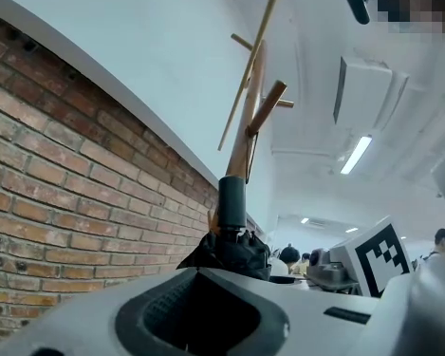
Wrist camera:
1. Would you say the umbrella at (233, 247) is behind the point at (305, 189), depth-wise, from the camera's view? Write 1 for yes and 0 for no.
0
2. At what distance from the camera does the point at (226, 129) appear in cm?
approximately 39.2 cm
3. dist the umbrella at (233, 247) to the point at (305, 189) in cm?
approximately 425.5 cm
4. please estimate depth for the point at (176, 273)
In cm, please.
approximately 8.4 cm
